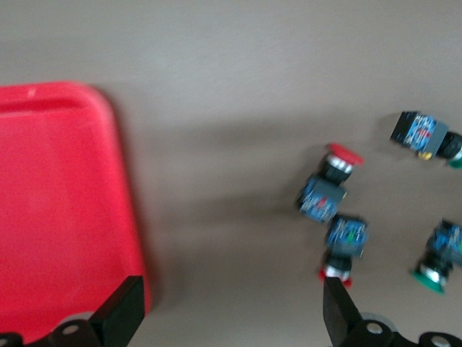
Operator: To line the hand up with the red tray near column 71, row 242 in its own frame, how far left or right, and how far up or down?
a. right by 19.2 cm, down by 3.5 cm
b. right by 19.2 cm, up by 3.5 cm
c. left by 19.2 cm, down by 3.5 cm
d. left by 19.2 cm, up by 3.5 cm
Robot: c. left by 19.2 cm, down by 3.5 cm
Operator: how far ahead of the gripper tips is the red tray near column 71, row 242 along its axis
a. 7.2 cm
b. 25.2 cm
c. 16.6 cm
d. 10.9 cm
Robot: c. 16.6 cm
